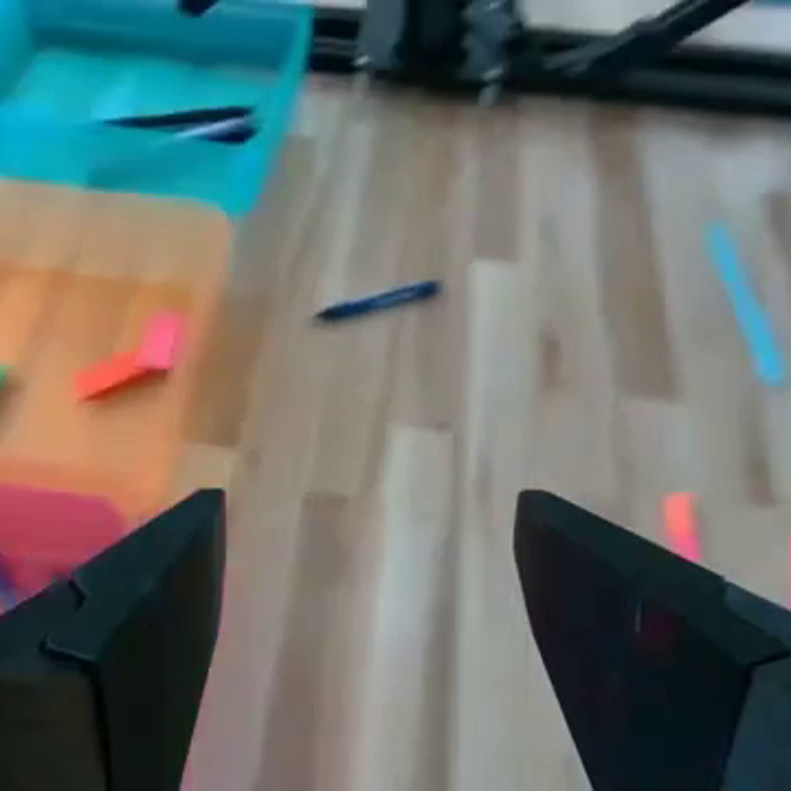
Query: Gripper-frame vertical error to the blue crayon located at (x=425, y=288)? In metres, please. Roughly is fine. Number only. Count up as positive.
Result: -0.04
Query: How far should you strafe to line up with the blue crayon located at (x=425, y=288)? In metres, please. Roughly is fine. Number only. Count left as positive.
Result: -0.06
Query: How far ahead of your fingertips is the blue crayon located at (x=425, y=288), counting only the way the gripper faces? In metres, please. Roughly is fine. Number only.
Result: 0.37
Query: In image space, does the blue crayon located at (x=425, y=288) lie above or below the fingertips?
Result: above
